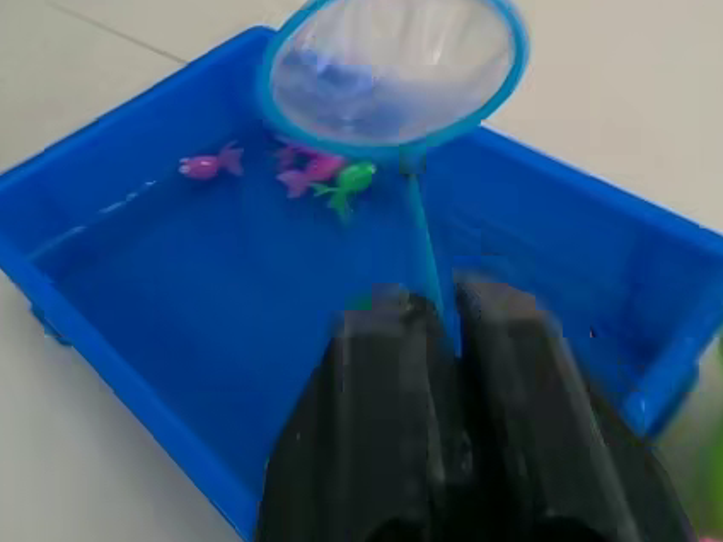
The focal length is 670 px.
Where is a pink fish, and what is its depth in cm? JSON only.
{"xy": [229, 161], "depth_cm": 37.8}
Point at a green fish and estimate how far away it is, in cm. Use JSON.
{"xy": [355, 178], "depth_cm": 34.3}
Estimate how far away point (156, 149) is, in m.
0.362
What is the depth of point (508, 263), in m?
0.300
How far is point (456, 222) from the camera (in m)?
0.319
